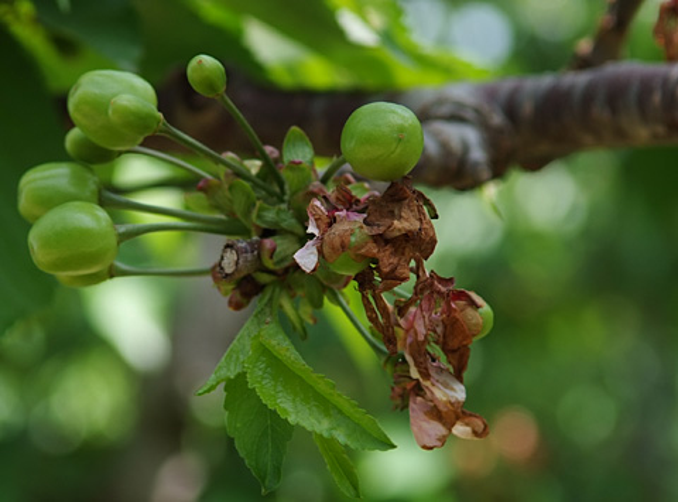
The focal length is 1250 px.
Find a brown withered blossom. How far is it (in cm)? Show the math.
Location: (414, 317)
Edges: (346, 187), (465, 436)
Size in the image = sqrt((465 - 346)^2 + (436 - 187)^2) = 276 px
Real size: about 2.9 cm
Distance from the camera = focal length * real size / size in the image = 1250 * 2.9 / 276 = 13.1 cm
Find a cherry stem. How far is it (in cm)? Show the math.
Location: (165, 211)
Edges: (99, 197), (246, 229)
Size in the image = sqrt((246 - 99)^2 + (229 - 197)^2) = 150 px
Real size: about 1.8 cm
Distance from the camera = focal length * real size / size in the image = 1250 * 1.8 / 150 = 15.0 cm
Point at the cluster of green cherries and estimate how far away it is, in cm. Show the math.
Location: (137, 118)
Edges: (19, 202), (417, 120)
Size in the image = sqrt((417 - 19)^2 + (202 - 120)^2) = 406 px
Real size: about 4.5 cm
Distance from the camera = focal length * real size / size in the image = 1250 * 4.5 / 406 = 13.9 cm
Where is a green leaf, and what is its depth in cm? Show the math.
Location: (308, 395)
Edges: (252, 349), (387, 448)
Size in the image = sqrt((387 - 252)^2 + (448 - 349)^2) = 167 px
Real size: about 1.7 cm
Distance from the camera = focal length * real size / size in the image = 1250 * 1.7 / 167 = 12.7 cm
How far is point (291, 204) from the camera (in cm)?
14.2
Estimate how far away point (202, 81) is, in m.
0.14
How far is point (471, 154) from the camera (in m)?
0.19
